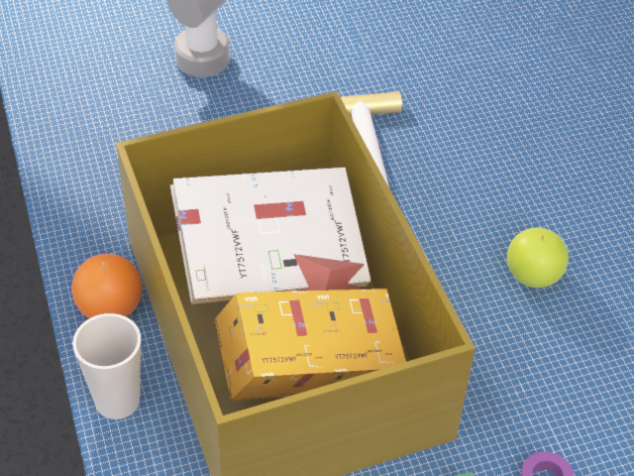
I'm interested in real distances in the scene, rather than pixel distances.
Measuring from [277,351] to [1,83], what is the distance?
2.204 ft

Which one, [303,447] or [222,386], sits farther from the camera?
[222,386]

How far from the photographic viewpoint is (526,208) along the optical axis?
1.55 metres

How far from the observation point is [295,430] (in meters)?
1.21

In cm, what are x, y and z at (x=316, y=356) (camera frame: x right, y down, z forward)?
(0.0, 11.8, 124.1)

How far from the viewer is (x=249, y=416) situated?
1155 mm

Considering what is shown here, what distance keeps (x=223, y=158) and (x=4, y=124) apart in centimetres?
151.0

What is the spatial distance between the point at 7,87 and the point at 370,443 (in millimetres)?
737

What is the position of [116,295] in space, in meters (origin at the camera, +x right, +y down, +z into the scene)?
(-0.221, 0.063, 1.378)

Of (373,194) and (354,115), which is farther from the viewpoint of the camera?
(354,115)

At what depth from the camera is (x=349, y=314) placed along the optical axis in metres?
1.28

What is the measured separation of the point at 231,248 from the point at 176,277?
165 millimetres

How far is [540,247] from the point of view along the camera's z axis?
1430 millimetres

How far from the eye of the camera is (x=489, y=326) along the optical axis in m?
1.44

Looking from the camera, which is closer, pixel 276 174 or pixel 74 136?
pixel 276 174

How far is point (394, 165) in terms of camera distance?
1596 mm

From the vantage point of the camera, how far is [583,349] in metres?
1.42
